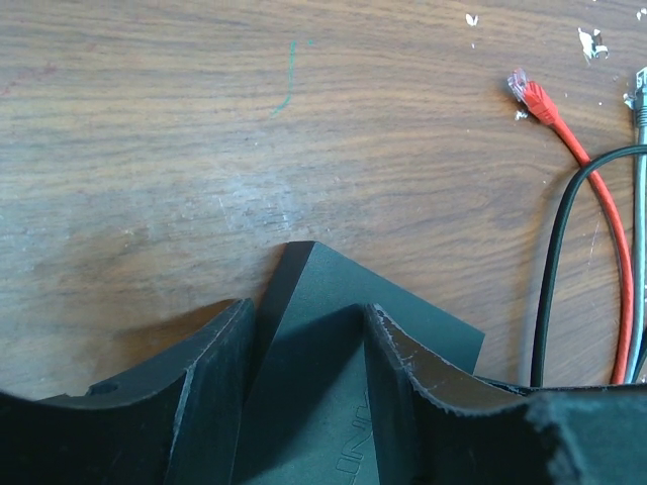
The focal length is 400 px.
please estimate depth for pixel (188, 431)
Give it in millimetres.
77 mm.
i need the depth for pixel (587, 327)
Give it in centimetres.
26.8 cm.
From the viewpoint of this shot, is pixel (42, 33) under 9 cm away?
Nope.
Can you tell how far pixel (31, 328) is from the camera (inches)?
4.8 in.
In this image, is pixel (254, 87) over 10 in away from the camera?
Nope.
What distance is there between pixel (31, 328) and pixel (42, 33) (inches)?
3.7 in.
